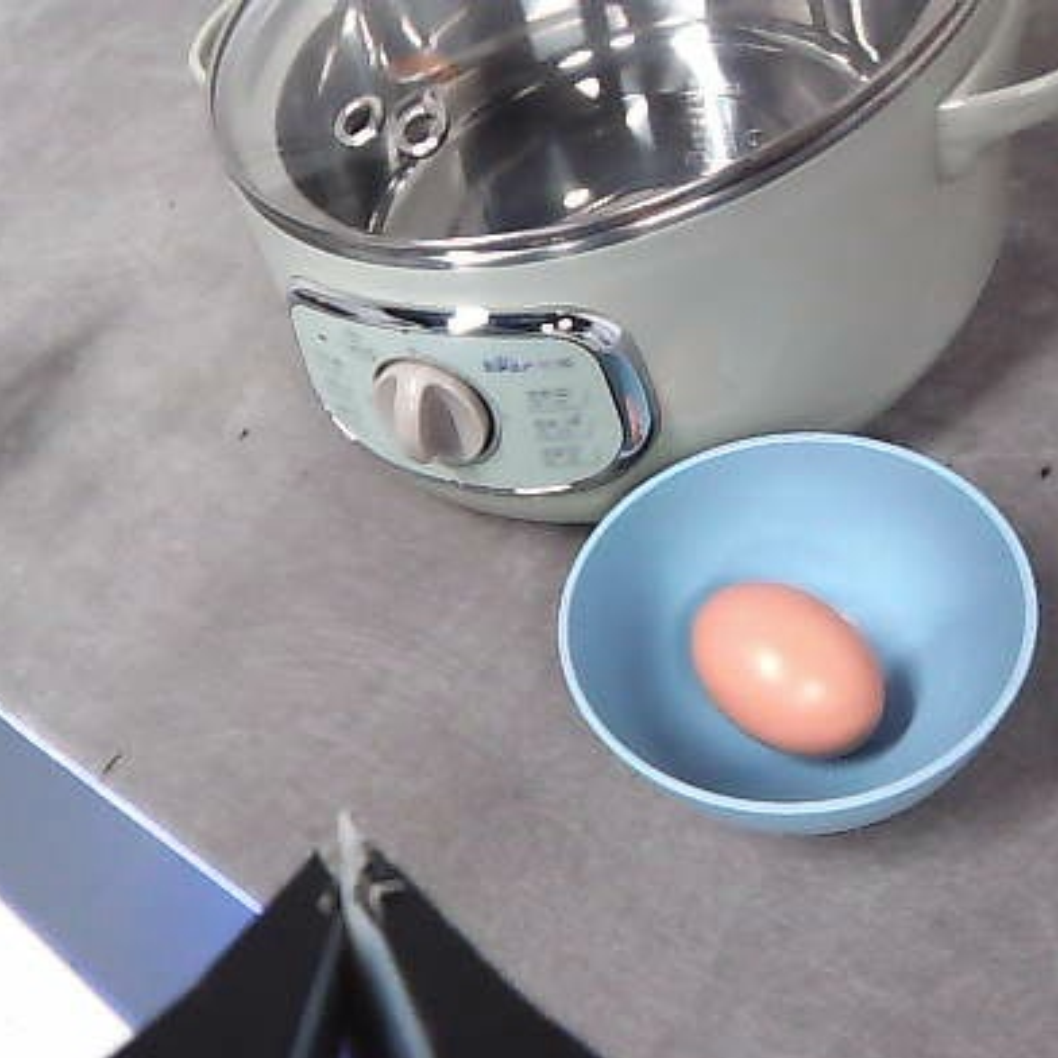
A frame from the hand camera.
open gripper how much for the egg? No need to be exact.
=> 0.04 meters
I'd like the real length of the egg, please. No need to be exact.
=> 0.06 meters
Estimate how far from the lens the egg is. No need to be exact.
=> 0.33 meters
